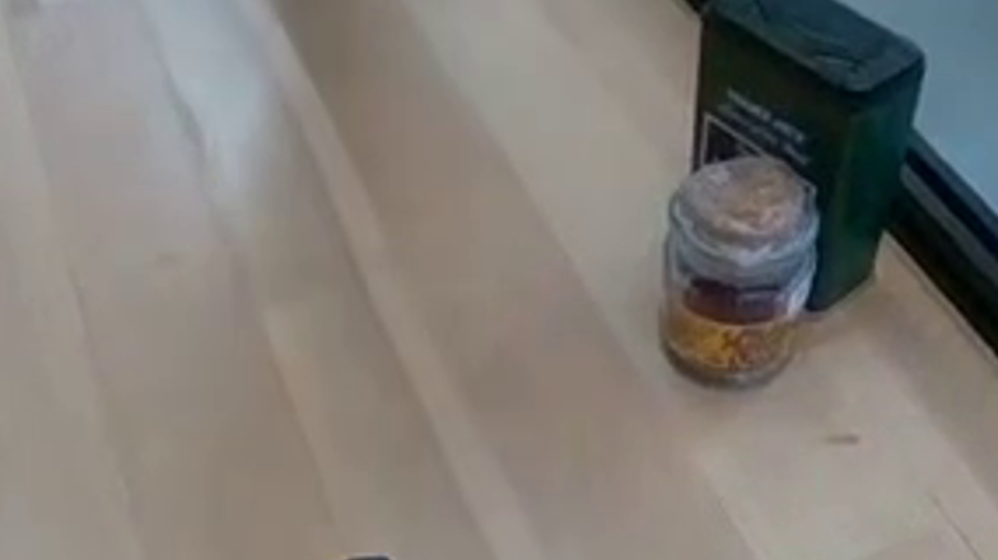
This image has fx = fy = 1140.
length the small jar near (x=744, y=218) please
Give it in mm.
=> It's about 63 mm long.
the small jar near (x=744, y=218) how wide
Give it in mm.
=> Maybe 38 mm.
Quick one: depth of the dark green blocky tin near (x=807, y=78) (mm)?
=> About 292 mm.
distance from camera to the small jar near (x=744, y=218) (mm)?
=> It's 291 mm away.
